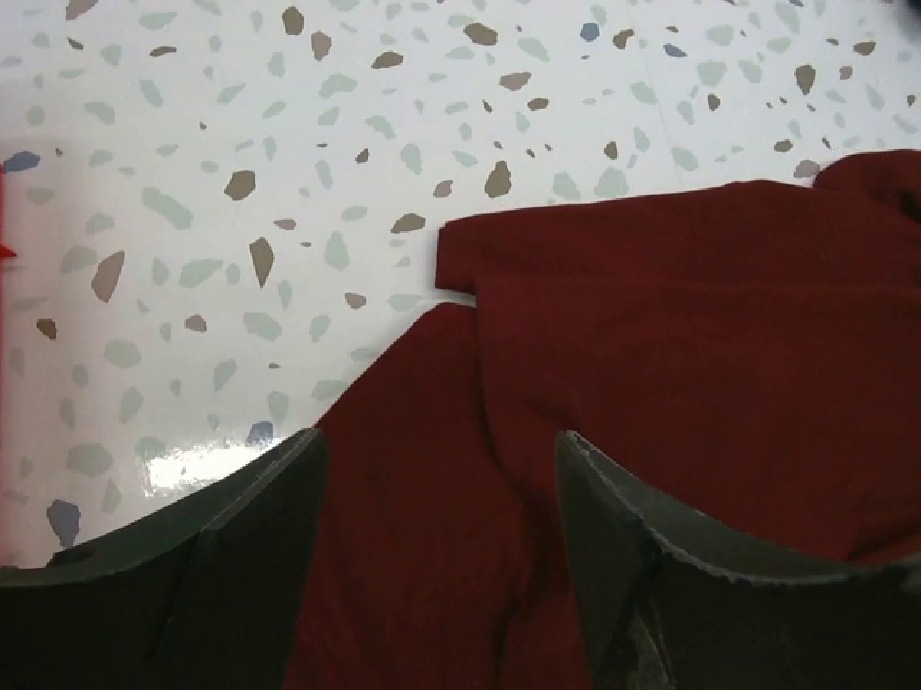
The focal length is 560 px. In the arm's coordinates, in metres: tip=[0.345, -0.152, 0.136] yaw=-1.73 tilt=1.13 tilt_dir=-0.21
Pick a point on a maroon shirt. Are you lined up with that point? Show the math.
Maroon shirt: pixel (691, 360)
Spot straight below the gripper: (423, 474)
Error right in the picture ≈ 0.139 m
Error up in the picture ≈ 0.060 m
Picture right, in the arm's axes = (cos(yaw), sin(yaw)) = (cos(-1.73), sin(-1.73)) = (-0.159, -0.987)
Picture up, in the arm's axes = (-sin(yaw), cos(yaw)) = (0.987, -0.159)
Move = error right × picture right + error up × picture up = 0.139 × (-0.159, -0.987) + 0.060 × (0.987, -0.159) = (0.037, -0.147) m
New position = tip + move = (0.345, -0.152) + (0.037, -0.147) = (0.382, -0.299) m
Distance to move = √(0.037² + (-0.147)²) = 0.152 m
Lined up (within 0.02 m)? 0.152 ≥ 0.02, so no
